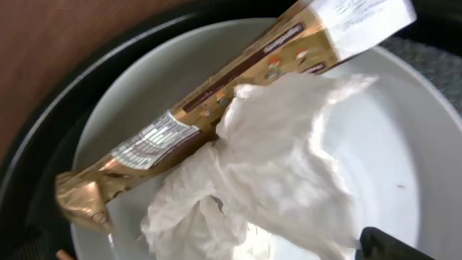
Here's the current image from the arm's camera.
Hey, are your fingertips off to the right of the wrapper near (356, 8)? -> no
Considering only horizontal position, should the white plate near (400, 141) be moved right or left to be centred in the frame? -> left
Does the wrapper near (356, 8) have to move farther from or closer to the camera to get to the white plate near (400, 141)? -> farther
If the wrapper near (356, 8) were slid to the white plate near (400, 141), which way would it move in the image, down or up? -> down
